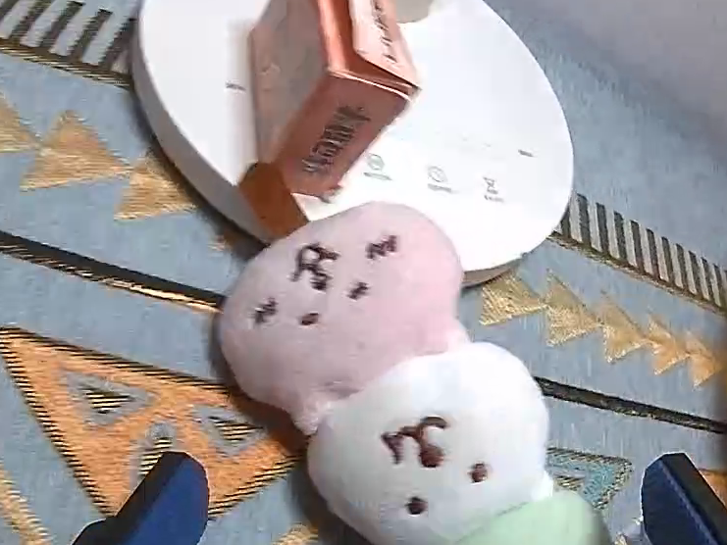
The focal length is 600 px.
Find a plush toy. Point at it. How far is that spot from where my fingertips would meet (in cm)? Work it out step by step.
Where the fingertips would meet: pixel (420, 449), depth ≈ 13.1 cm
Plush toy: pixel (425, 424), depth ≈ 11.3 cm
Forward = object depth − fingertip depth = 11.3 − 13.1 = -1.8 cm
Right of the fingertips ≈ 0.1 cm
Down from the fingertips ≈ -1.0 cm
Total distance = √(forward² + right² + down²) = √((-1.8)² + 0.1² + (-1.0)²) = 2.1 cm
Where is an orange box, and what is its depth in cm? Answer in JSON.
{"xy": [327, 48], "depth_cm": 11.3}
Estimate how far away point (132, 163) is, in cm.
14.1
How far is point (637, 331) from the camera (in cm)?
21.8
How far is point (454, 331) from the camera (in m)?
0.13
